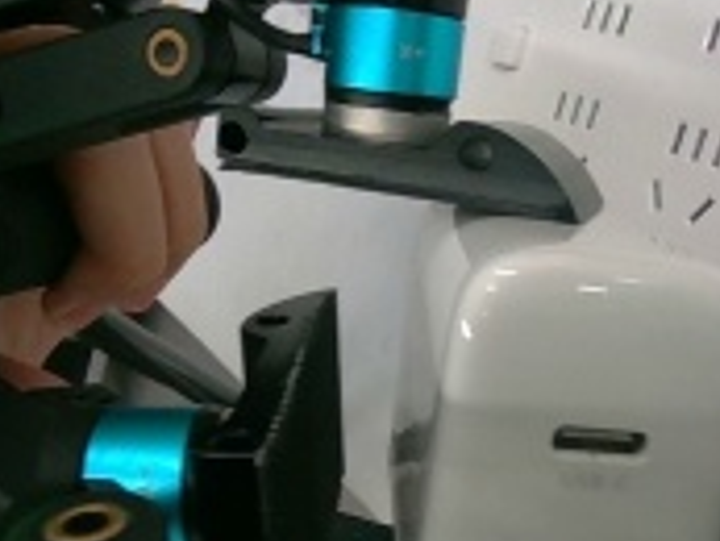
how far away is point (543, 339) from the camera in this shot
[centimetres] 6.1 centimetres
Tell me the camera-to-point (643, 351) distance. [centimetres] 6.1 centimetres
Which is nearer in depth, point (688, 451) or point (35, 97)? point (688, 451)
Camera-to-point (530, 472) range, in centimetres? 6.4 centimetres
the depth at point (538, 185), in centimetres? 7.8 centimetres
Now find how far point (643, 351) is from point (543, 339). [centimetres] 0.7 centimetres
